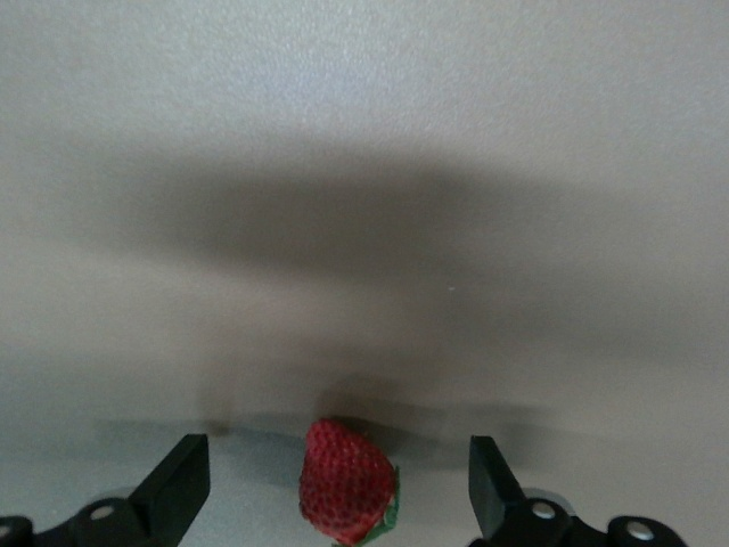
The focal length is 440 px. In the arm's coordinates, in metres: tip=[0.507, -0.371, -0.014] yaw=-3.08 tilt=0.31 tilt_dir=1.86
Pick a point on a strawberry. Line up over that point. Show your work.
Strawberry: pixel (347, 484)
Where the gripper would land: (340, 445)
Gap right in the image ≈ 0.002 m
Gap up in the image ≈ 0.012 m, ignoring height (the point only appears below the landing spot because of the viewpoint)
Image right, in the arm's axes = (cos(yaw), sin(yaw)) = (cos(-3.08), sin(-3.08)) = (-0.998, -0.062)
Image up, in the arm's axes = (-sin(yaw), cos(yaw)) = (0.062, -0.998)
Move = gap right × image right + gap up × image up = 0.002 × (-0.998, -0.062) + 0.012 × (0.062, -0.998) = (-0.001, -0.012) m
Goal = tip + move = (0.507, -0.371) + (-0.001, -0.012) = (0.506, -0.383) m
Distance to move = √((-0.001)² + (-0.012)²) = 0.012 m
Lined up already (within 0.02 m)? 0.012 < 0.02, so yes
